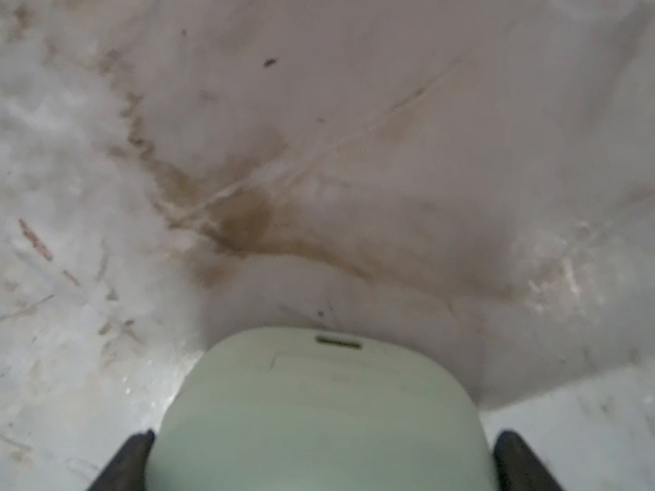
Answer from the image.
What's the z-distance of pixel (456,67) from the camera (mm)? A rough figure will do.
81
Pixel (474,142) is how far from the camera (mm)? A rough figure will do.
86
Please tell me the depth of pixel (309,233) as seen from the camera. Measure in mm. A rough figure will do.
97
How far is pixel (456,67) away from pixel (356,437) (mm)? A rough figure will do.
56
For pixel (356,437) and pixel (552,450), whose distance to the camera is larger?
pixel (552,450)
Is it pixel (73,437) or pixel (230,302) that's closer to the camera?
pixel (230,302)
